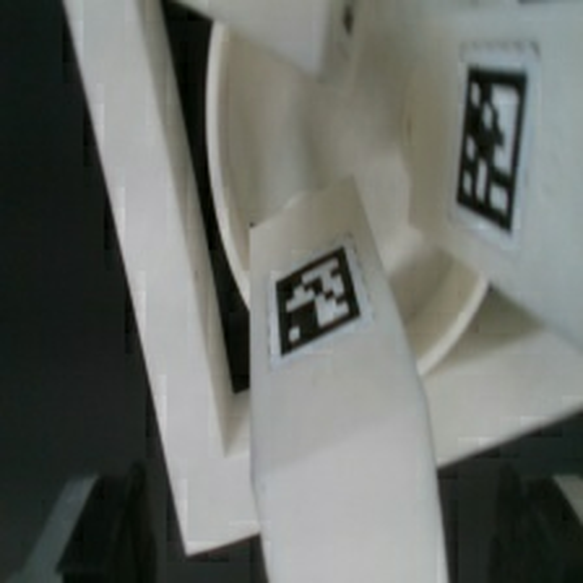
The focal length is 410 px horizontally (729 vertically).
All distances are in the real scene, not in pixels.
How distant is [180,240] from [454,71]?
0.087 m

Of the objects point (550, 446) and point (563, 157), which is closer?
point (563, 157)

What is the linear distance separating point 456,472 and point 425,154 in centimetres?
9.6

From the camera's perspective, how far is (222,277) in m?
0.162

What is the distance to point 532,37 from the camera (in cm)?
8.6

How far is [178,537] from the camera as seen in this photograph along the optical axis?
18.3cm

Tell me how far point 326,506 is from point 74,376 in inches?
5.22

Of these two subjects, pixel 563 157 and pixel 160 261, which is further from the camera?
pixel 160 261

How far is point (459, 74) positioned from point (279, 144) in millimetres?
63

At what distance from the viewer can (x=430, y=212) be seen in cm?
12.2

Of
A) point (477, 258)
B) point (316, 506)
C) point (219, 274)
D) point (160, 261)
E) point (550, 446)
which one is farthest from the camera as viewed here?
point (550, 446)

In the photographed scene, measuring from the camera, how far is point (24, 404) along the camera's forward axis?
17.0cm

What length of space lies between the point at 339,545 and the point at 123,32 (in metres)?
0.100

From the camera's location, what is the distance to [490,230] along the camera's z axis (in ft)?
0.325

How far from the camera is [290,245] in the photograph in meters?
0.121

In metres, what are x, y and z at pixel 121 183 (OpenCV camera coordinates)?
(-0.054, -0.018, 0.128)

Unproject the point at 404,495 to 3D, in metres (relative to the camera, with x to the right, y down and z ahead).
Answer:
(0.021, 0.022, 0.078)

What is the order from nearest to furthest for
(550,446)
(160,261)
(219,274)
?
(160,261) → (219,274) → (550,446)

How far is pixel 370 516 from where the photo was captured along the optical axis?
78 millimetres

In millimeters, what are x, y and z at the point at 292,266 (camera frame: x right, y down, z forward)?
(-1, -3, 114)

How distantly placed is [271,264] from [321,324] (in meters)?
0.027

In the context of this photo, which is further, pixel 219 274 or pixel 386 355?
pixel 219 274

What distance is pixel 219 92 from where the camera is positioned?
12.5 centimetres
